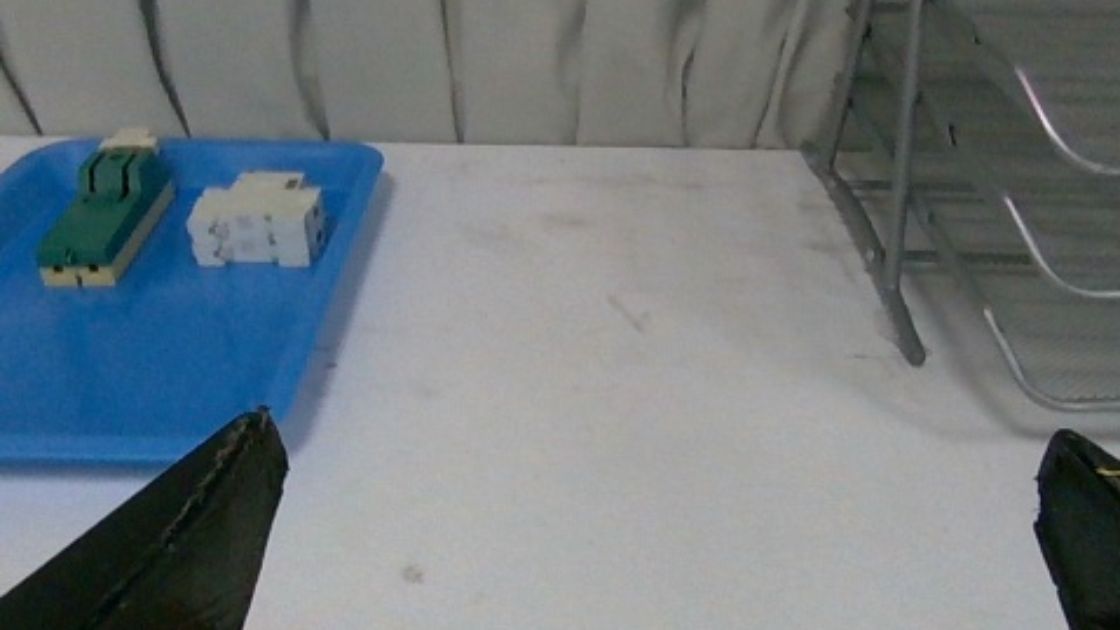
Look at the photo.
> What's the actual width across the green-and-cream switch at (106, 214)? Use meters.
0.056 meters
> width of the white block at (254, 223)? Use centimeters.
8.4 centimeters
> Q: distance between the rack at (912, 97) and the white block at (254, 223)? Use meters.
0.399 meters
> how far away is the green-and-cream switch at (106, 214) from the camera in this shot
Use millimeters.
602 millimeters
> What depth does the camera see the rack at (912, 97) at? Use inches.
20.7 inches
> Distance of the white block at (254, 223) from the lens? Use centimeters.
58.2 centimeters
